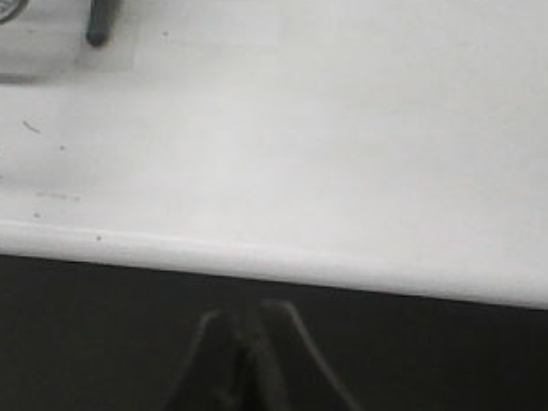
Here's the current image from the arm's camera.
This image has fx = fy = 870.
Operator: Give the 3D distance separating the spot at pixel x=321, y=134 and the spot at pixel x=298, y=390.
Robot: 0.343 m
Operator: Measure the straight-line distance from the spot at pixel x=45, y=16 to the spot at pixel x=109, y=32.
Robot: 0.037 m
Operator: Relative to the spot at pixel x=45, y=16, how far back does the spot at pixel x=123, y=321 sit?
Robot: 0.649 m
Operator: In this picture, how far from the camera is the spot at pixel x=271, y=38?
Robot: 0.455 m
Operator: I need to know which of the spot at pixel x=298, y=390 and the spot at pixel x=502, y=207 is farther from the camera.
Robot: The spot at pixel x=502, y=207
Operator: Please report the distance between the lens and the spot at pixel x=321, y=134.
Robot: 0.429 m
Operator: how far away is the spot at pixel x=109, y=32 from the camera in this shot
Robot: 0.454 m
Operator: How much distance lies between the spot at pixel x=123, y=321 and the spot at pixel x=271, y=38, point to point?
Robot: 0.717 m
